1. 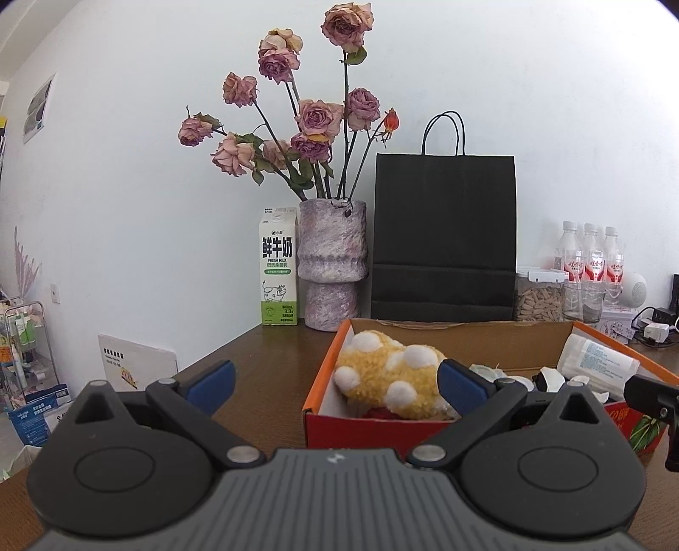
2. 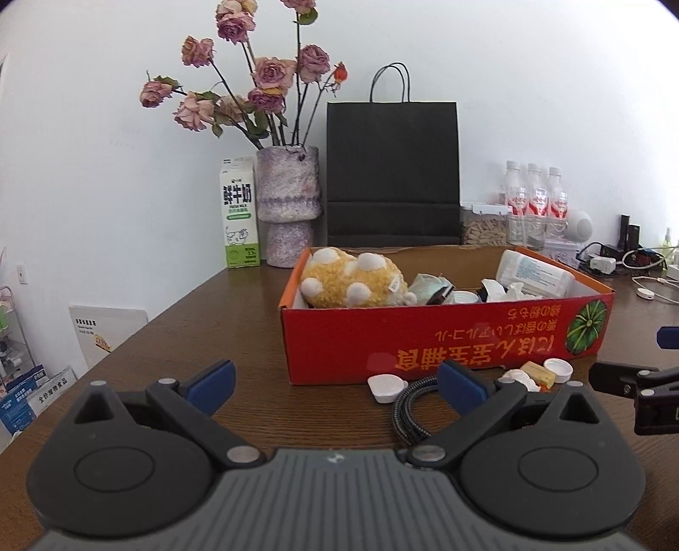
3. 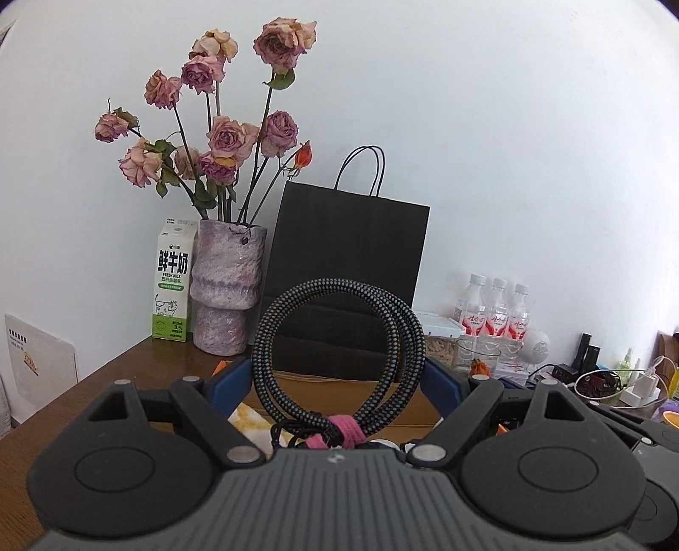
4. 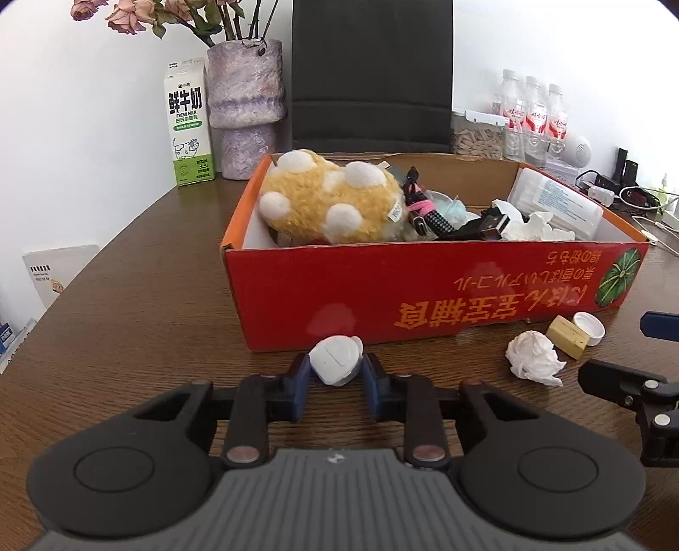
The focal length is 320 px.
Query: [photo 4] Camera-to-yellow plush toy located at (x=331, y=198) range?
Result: 179 millimeters
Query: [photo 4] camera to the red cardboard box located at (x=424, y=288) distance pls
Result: 162 millimeters
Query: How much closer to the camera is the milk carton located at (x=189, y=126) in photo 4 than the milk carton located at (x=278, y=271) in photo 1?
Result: 154 millimeters
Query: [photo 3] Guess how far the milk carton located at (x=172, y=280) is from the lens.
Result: 534 millimeters
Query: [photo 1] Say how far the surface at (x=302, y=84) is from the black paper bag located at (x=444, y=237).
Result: 476 millimeters
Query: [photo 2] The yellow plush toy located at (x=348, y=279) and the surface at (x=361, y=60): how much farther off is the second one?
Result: 304 millimeters
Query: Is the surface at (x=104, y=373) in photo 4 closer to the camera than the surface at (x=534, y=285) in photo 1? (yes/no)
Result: yes
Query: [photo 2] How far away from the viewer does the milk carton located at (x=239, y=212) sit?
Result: 615 millimeters
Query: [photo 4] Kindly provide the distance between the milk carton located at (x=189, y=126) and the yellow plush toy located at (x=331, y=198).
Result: 427 millimeters
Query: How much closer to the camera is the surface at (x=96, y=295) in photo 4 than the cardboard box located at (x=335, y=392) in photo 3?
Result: 160 millimeters
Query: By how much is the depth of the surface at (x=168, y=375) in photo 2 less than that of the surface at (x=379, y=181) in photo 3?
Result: 334 millimeters
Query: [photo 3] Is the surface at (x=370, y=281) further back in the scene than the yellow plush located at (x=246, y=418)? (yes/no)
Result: yes
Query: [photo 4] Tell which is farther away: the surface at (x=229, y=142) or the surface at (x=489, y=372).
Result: the surface at (x=229, y=142)
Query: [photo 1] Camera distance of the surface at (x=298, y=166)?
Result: 561 millimeters
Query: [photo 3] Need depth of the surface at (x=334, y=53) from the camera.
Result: 561 millimeters
